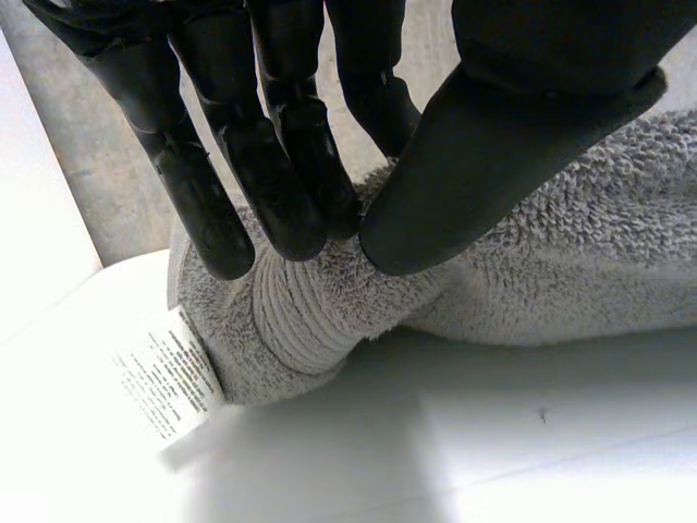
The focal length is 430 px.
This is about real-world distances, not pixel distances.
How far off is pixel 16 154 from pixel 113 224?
0.494 feet

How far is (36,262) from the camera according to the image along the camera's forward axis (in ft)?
1.648

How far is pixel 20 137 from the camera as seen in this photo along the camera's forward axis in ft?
1.730

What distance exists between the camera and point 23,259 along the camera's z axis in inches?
19.05

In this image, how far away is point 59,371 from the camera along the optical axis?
1.252ft

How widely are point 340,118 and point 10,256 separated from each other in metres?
0.442

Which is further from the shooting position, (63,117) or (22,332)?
(63,117)

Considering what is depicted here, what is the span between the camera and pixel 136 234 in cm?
64.3

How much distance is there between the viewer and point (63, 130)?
58.7 centimetres

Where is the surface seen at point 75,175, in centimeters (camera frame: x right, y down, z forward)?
(-39.2, -12.8, 60.8)

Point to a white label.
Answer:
(169, 376)

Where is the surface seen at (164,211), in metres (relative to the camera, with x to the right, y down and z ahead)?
(-0.276, -0.080, 0.637)

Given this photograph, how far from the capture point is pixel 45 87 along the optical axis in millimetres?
568

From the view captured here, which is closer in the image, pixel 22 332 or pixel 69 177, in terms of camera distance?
pixel 22 332

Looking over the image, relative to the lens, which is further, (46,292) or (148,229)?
(148,229)

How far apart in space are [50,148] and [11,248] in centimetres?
18.8

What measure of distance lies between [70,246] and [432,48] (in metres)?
0.572

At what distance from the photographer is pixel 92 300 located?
513mm
